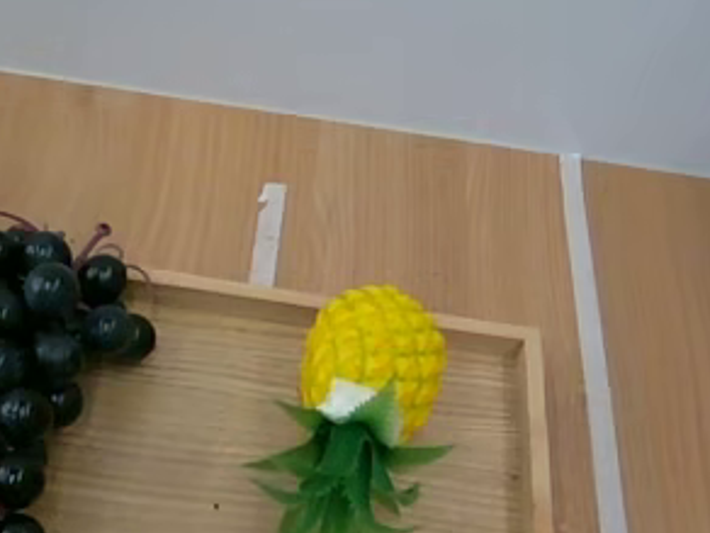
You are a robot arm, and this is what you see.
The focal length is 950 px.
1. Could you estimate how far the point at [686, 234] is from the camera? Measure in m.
0.528 m.
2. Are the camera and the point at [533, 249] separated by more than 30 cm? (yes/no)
yes
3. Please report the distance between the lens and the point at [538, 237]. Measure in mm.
Estimated at 509 mm.
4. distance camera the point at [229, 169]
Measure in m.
Around 0.508 m.
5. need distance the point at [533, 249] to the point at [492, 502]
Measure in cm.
Estimated: 16.1 cm.
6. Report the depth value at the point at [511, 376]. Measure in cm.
Maybe 43.1 cm.
